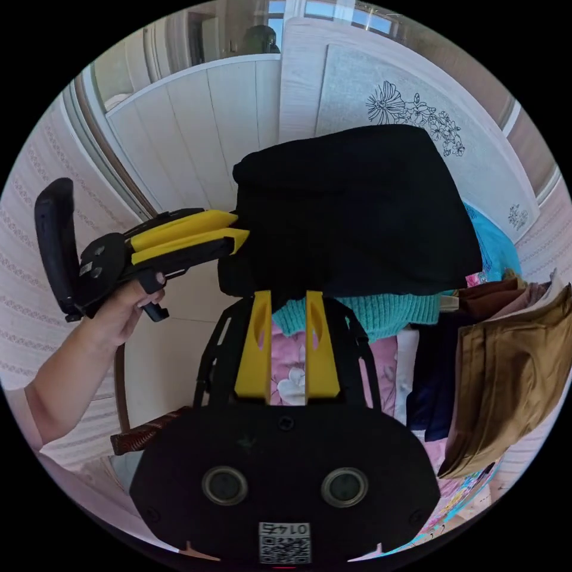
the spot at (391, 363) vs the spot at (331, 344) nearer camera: The spot at (331, 344).
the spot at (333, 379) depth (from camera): 62 millimetres.
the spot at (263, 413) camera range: 46 millimetres.
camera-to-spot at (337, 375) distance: 65 millimetres.
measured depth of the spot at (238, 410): 46 millimetres.
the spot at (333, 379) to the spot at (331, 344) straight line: 19 millimetres.
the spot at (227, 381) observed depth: 61 millimetres.
